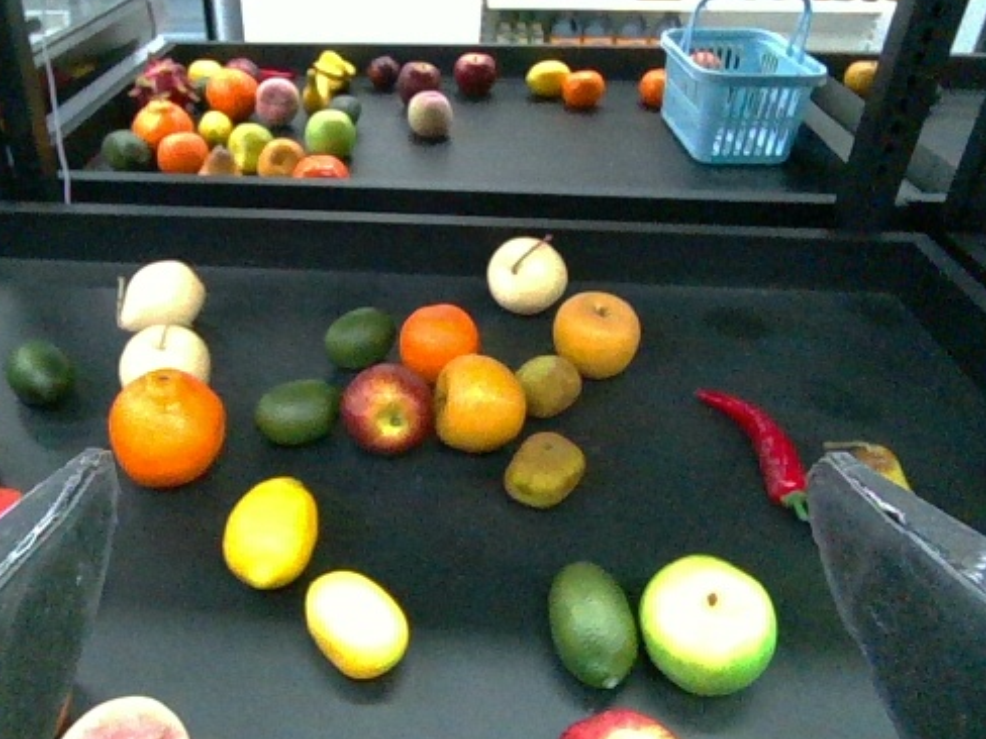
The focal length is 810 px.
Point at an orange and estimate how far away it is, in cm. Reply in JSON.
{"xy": [164, 427], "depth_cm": 65.1}
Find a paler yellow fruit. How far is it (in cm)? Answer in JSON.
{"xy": [354, 624], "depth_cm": 52.8}
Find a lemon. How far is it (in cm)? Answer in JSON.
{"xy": [271, 530], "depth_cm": 58.0}
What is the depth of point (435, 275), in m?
0.994
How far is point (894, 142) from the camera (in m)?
0.918
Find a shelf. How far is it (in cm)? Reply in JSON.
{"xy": [956, 374], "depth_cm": 81.6}
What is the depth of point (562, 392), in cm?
75.1
